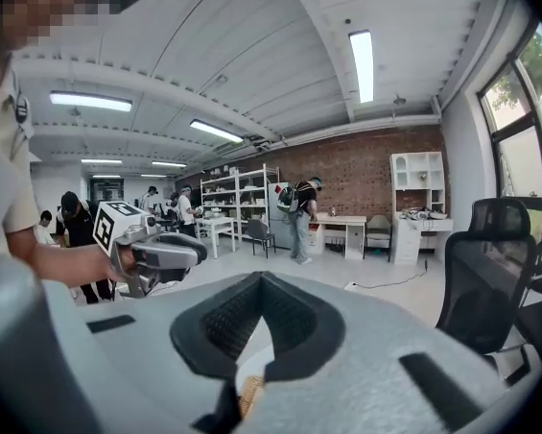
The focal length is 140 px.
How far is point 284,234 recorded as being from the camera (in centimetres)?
331.0

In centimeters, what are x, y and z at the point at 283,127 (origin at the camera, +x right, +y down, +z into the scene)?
(32.2, -214.2, 306.7)

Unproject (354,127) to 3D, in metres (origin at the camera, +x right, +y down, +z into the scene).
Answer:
(1.635, -1.666, 2.248)

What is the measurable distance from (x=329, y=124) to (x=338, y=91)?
1.18 metres

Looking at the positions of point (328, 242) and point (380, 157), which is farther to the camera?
point (328, 242)

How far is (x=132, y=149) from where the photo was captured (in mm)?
3054

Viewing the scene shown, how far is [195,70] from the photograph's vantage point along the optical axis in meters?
1.14

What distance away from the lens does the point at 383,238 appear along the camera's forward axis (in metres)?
2.29

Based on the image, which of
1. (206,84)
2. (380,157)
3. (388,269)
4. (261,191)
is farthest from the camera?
(261,191)

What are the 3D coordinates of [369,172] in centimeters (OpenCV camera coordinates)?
(204.3, -86.1, 257.1)

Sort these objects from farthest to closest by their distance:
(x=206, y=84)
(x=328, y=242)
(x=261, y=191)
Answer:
(x=261, y=191), (x=328, y=242), (x=206, y=84)

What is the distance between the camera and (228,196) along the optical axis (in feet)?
14.76

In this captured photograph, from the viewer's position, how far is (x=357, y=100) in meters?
1.87

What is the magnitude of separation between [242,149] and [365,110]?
313.7 cm

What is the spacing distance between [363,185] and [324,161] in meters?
0.99

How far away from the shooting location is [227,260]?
9.164ft

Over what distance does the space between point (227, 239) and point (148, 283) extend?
4.17m

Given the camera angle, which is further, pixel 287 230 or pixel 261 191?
pixel 261 191

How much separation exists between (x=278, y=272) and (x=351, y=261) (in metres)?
1.34

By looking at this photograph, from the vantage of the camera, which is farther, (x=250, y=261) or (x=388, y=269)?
(x=250, y=261)

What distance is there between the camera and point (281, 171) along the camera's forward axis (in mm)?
3715

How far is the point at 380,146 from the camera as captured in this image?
2.34 m

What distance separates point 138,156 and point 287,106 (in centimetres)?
505.8
